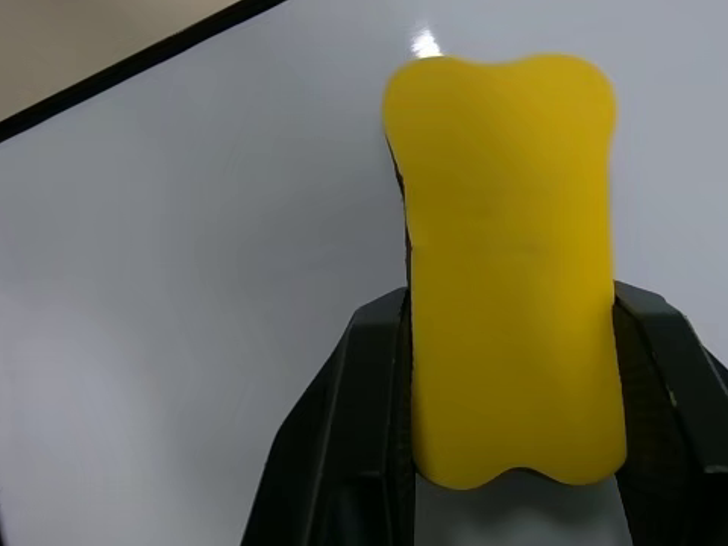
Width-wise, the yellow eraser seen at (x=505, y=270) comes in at 0.031 metres.
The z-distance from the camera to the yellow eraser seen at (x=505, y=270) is 0.088 metres.
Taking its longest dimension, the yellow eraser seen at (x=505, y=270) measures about 0.063 metres.
